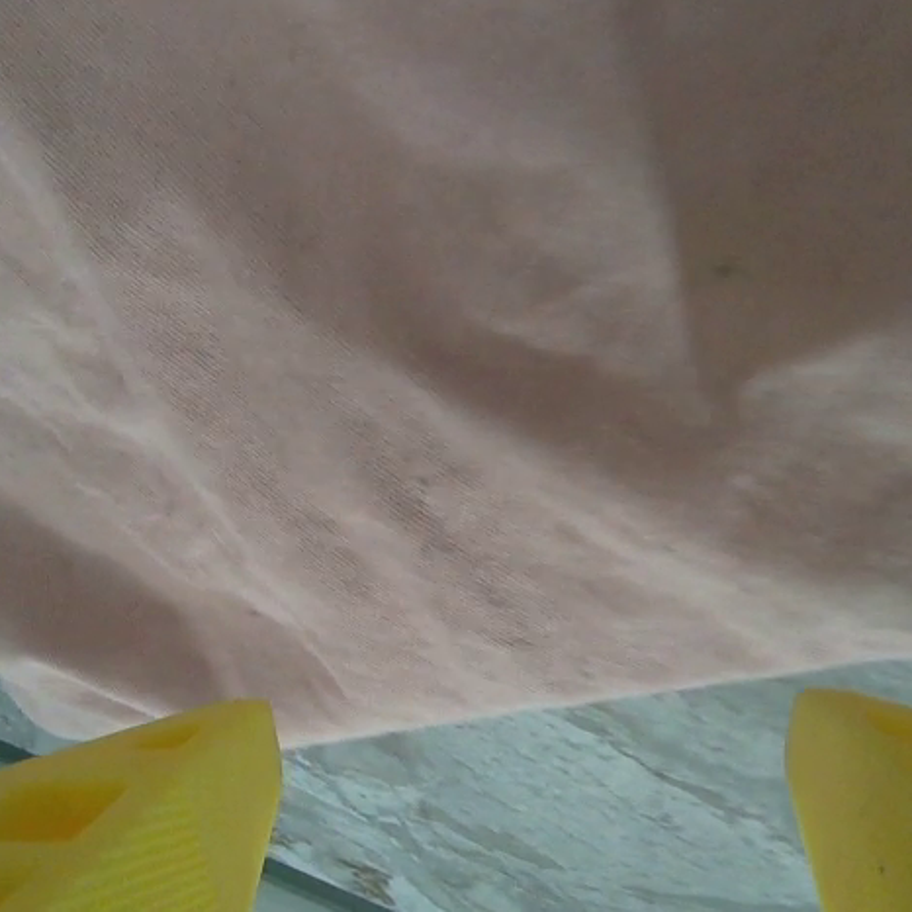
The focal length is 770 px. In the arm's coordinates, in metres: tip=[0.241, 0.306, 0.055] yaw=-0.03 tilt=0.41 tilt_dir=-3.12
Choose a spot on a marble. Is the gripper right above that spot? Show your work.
Marble: at (629, 805)
Where the gripper would land: (622, 567)
Error right in the picture ≈ 0.002 m
Error up in the picture ≈ -0.063 m
Picture right, in the arm's axes = (cos(yaw), sin(yaw)) = (cos(-0.03), sin(-0.03)) = (1.000, -0.030)
Picture up, in the arm's axes = (-sin(yaw), cos(yaw)) = (0.030, 1.000)
Move = error right × picture right + error up × picture up = 0.002 × (1.000, -0.030) + (-0.063) × (0.030, 1.000) = (0.000, -0.063) m
Goal = tip + move = (0.241, 0.306) + (0.000, -0.063) = (0.241, 0.243) m
Length of the move = √(0.000² + (-0.063)²) = 0.063 m
Lined up (within 0.02 m)? 0.063 ≥ 0.02, so no
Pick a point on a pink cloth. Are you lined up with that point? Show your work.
Pink cloth: at (398, 353)
Where the gripper would land: (622, 567)
Error right in the picture ≈ -0.037 m
Error up in the picture ≈ 0.033 m
Picture right, in the arm's axes = (cos(yaw), sin(yaw)) = (cos(-0.03), sin(-0.03)) = (1.000, -0.030)
Picture up, in the arm's axes = (-sin(yaw), cos(yaw)) = (0.030, 1.000)
Move = error right × picture right + error up × picture up = -0.037 × (1.000, -0.030) + 0.033 × (0.030, 1.000) = (-0.036, 0.034) m
Goal = tip + move = (0.241, 0.306) + (-0.036, 0.034) = (0.205, 0.340) m
Length of the move = √((-0.036)² + 0.034²) = 0.050 m
Lined up (within 0.02 m)? 0.050 ≥ 0.02, so no
